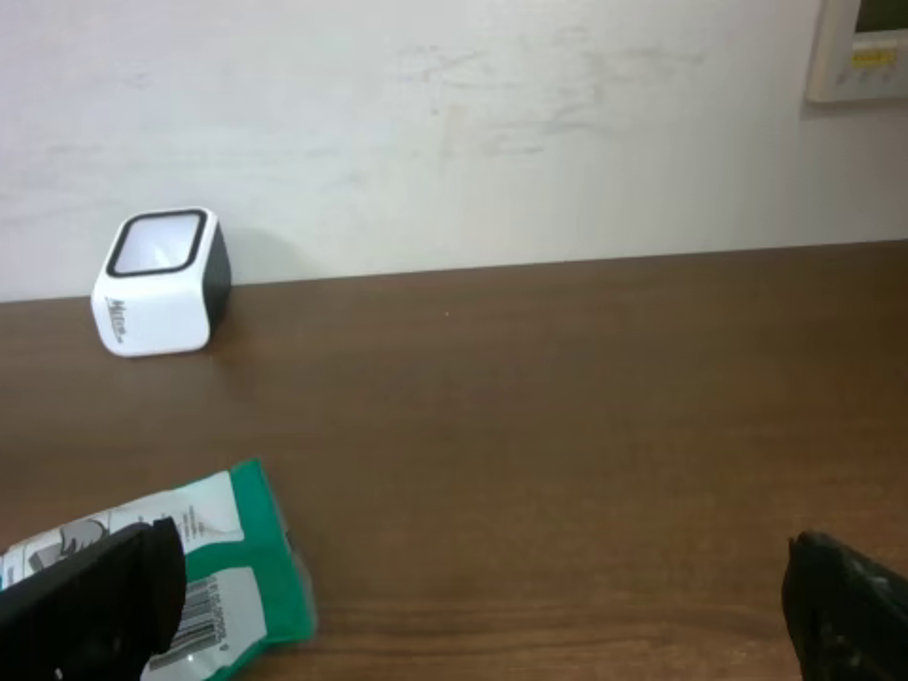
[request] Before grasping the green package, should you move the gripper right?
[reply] nope
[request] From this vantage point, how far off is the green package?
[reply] 27.1 cm
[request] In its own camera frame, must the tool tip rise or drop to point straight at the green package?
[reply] down
